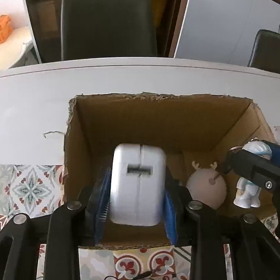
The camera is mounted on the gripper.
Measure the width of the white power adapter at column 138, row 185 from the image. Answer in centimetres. It measures about 2.7 centimetres.
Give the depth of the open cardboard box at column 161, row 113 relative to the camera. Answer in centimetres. Somewhere near 21.4 centimetres.
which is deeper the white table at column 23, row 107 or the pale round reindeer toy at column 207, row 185 The white table, I'd say.
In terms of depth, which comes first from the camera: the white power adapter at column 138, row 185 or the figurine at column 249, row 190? The white power adapter is closer.
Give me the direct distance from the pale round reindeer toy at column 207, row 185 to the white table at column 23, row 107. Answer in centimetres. Somewhere around 40.0 centimetres.
